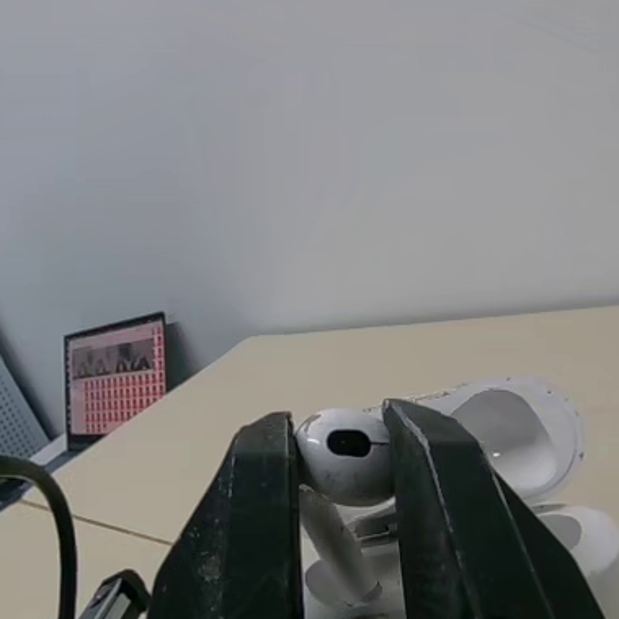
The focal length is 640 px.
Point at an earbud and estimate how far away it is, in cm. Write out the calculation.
Location: (343, 443)
Edges: (343, 409), (343, 503)
Span in pixels = 503 − 409 = 94 px
True span ≈ 1.4 cm
Depth = focal length × true span ÷ span in pixels = 640 × 1.4 ÷ 94 = 9.5 cm
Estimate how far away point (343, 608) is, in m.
0.104
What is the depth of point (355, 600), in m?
0.101
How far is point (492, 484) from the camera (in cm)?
7.3
